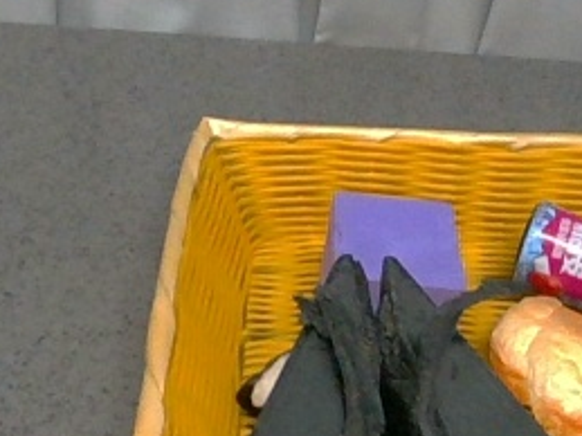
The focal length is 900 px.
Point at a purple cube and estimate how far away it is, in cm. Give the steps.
Position in the image: (394, 239)
Edge pixels: (326, 247), (459, 247)
Span in pixels = 459 - 326 = 133 px
True span: about 6.1 cm
Distance from the camera = focal length * true span / span in pixels = 900 * 6.1 / 133 = 41.3 cm
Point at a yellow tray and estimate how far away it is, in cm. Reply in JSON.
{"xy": [165, 358], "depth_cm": 34.4}
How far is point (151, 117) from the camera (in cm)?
59.5
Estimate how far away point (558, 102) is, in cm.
63.9
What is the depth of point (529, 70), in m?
0.672
